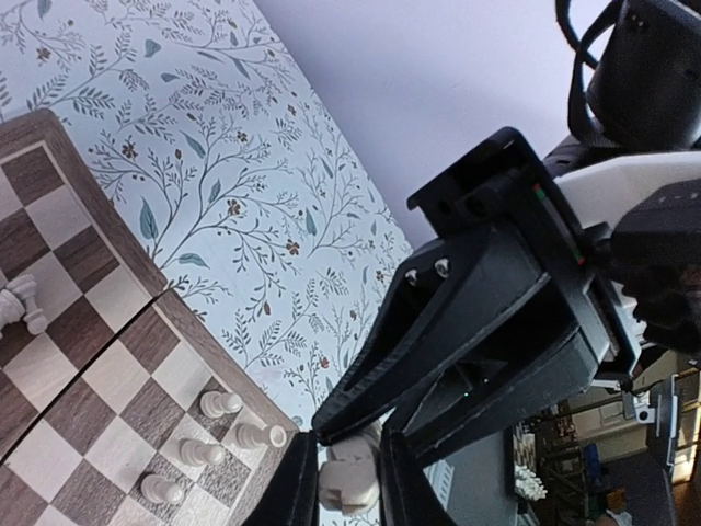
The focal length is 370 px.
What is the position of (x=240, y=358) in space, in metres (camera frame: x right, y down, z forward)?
(-0.081, 0.076, 0.267)

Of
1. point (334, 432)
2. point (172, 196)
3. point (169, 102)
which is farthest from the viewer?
point (169, 102)

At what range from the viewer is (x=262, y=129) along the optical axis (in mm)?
392

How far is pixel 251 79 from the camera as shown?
0.409 metres

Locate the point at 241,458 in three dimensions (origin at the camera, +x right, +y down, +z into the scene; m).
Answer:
(-0.067, 0.126, 0.206)

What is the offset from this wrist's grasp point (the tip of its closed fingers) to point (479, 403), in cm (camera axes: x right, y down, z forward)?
(3.6, -1.1, 0.1)

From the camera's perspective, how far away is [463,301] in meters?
0.093

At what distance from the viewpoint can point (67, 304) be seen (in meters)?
0.154

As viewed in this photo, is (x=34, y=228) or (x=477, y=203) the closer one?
(x=477, y=203)

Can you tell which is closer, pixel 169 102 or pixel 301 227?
pixel 169 102

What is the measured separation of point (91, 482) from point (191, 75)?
0.354m

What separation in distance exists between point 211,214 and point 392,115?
1.252 feet

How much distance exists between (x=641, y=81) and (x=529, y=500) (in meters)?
0.921

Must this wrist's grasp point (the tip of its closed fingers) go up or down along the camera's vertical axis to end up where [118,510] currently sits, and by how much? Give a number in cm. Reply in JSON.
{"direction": "down", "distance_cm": 7.4}

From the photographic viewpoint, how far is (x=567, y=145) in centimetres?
14.9

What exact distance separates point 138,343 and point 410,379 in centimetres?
15.9

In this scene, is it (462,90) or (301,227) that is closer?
(301,227)

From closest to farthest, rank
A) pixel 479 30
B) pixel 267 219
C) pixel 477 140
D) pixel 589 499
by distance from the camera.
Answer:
pixel 267 219, pixel 479 30, pixel 477 140, pixel 589 499

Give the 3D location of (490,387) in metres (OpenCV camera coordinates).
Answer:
(0.040, 0.037, 0.096)

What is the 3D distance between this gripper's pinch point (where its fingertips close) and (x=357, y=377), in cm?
2.4

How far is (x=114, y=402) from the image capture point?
15.7 centimetres

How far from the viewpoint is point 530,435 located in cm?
84.8

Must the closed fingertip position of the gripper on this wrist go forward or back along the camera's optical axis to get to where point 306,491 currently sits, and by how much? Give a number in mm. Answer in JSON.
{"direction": "back", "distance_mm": 28}

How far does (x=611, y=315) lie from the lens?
105mm

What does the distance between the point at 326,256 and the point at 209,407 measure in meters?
0.237

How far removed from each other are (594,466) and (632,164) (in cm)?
362.8

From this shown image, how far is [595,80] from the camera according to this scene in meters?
0.122
